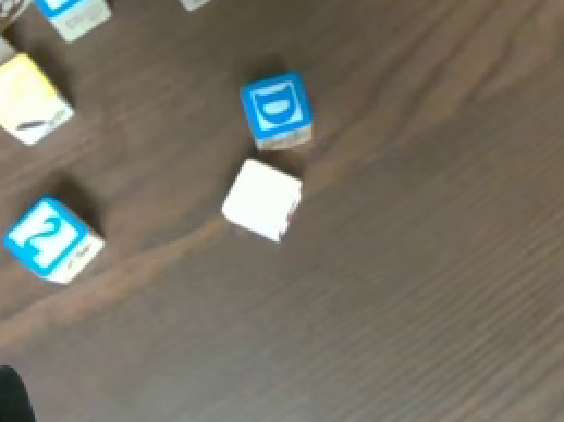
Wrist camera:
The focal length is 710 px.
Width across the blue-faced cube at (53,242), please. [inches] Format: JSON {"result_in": 1.5}
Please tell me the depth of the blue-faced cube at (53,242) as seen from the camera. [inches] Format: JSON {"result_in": 13.5}
